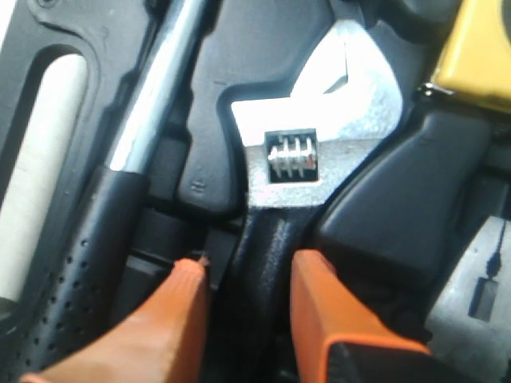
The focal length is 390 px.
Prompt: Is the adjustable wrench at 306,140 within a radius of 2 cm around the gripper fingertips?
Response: No

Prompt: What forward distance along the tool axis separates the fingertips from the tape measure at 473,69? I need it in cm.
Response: 1.2 cm

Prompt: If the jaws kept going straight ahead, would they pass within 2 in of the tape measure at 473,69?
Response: No

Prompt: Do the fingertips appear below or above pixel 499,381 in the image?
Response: Above

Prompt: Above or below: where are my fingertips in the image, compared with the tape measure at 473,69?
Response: Below

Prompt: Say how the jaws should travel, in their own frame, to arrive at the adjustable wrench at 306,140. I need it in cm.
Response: 1.7 cm to the right, 3.8 cm up and 2.1 cm forward

